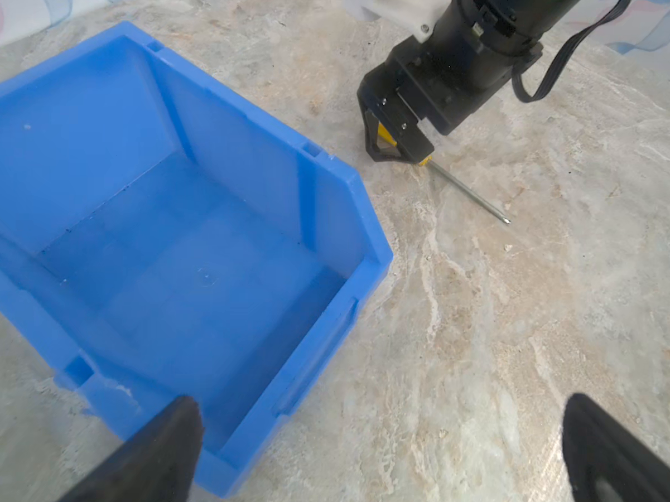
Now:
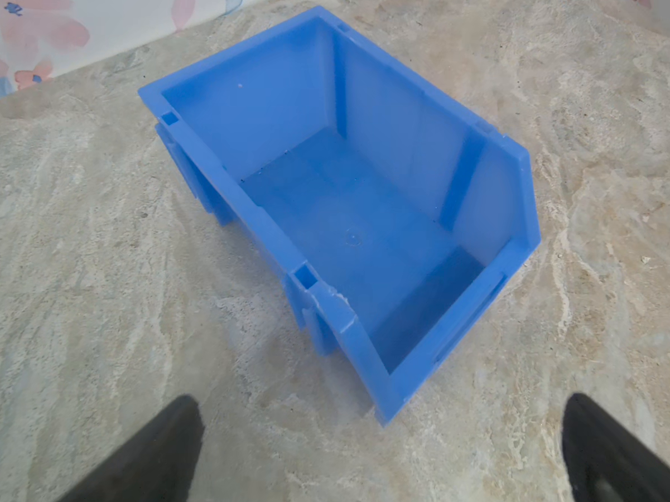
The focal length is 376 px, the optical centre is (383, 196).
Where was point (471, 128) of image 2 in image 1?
[299, 152]
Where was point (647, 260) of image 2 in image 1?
[509, 247]
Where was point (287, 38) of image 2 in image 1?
[84, 64]
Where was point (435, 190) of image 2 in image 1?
[290, 213]
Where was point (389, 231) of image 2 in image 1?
[248, 262]
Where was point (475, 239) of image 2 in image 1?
[336, 259]
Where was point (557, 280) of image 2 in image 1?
[426, 284]
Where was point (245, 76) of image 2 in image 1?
[32, 115]
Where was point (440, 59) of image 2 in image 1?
[306, 63]
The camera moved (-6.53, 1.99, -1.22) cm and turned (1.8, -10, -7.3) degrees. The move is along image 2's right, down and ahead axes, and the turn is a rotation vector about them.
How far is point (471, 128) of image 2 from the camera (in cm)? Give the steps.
Match in image 1: (299, 152)
Lens distortion: small
With the camera's turn undone = (299, 152) rotated by (-1.8, 10, 7.3) degrees = (371, 159)
Parallax in x = 371 - 471 = -100 px
Pixels from centre = 371 - 383 = -12 px
Depth = (focal length · move right - pixels from centre · move ahead) / parallax = (376 · (-6.53) - (-12) · (-1.22)) / (-100) = (-2455.28 - 14.64) / (-100) = -2469.92 / (-100) = 24.7 cm
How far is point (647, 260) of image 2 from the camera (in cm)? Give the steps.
Match in image 1: (509, 247)
Lens distortion: small
With the camera's turn undone = (509, 247) rotated by (-1.8, 10, 7.3) degrees = (579, 285)
Parallax in x = 579 - 647 = -68 px
Pixels from centre = 579 - 383 = 196 px
Depth = (focal length · move right - pixels from centre · move ahead) / parallax = (376 · (-6.53) - 196 · (-1.22)) / (-68) = (-2455.28 - (-239.12)) / (-68) = -2216.16 / (-68) = 32.6 cm
